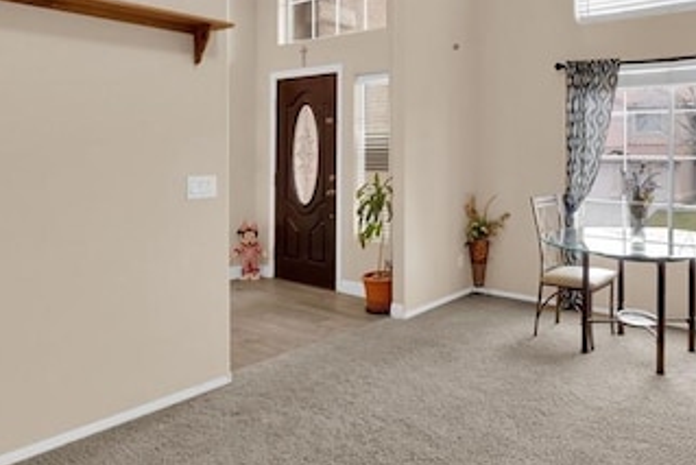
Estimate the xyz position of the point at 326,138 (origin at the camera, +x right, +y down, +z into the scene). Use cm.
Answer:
(-17, -98, 590)

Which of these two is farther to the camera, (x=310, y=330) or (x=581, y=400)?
(x=310, y=330)

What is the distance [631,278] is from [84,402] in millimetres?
3709

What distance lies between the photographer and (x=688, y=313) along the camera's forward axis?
3.85 m

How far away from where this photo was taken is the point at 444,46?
15.7 ft

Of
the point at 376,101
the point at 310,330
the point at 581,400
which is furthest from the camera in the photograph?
the point at 376,101

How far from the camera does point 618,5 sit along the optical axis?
13.6ft

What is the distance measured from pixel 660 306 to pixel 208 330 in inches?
105

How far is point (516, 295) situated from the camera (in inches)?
203

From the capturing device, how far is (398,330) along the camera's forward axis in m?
4.44

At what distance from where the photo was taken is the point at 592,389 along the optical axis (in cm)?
320

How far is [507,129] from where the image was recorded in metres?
4.98

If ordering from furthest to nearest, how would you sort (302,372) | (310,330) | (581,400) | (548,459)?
(310,330), (302,372), (581,400), (548,459)

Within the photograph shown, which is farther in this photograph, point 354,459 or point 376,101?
point 376,101

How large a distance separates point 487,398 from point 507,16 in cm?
336

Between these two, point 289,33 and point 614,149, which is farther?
point 289,33

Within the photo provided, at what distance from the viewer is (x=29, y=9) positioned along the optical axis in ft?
9.05

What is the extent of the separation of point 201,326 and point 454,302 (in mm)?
2368

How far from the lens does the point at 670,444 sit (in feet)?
8.49

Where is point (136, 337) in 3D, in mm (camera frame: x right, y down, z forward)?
(-1033, 502, 3310)

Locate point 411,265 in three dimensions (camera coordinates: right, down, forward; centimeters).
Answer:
(56, 24, 473)

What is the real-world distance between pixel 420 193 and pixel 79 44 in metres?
2.68

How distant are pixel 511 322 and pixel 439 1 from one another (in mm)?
2759
